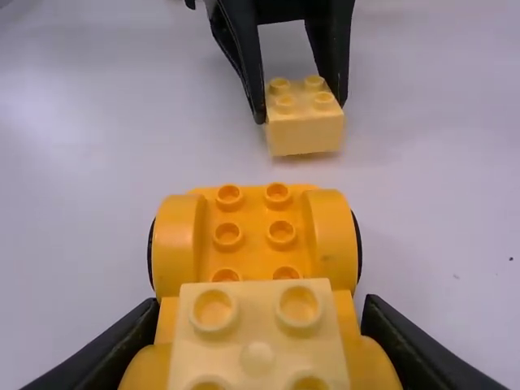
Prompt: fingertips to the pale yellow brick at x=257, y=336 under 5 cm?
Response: yes

